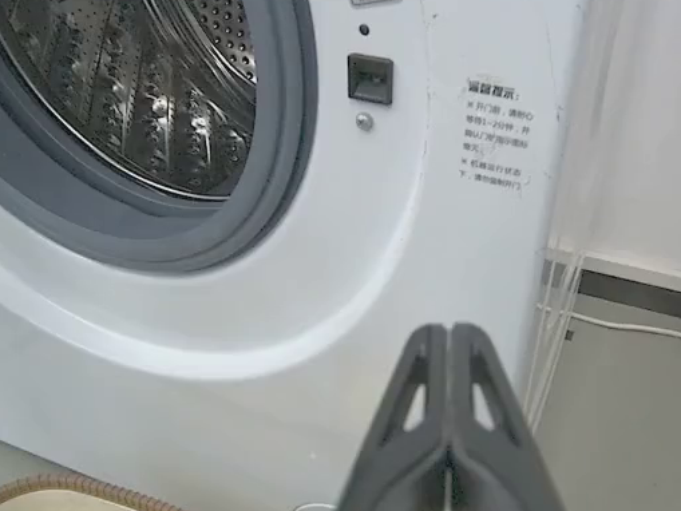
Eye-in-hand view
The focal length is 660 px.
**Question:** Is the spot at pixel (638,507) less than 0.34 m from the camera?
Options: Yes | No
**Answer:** No

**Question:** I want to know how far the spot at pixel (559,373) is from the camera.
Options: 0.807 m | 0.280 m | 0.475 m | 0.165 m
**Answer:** 0.807 m

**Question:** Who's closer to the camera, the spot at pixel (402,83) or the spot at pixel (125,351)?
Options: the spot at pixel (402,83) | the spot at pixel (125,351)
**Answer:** the spot at pixel (402,83)

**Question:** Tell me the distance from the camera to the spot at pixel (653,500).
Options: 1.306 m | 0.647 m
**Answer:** 0.647 m

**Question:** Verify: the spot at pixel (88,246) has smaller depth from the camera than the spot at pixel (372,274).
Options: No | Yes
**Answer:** No

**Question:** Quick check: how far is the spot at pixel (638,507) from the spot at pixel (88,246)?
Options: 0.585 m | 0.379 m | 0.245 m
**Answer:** 0.585 m

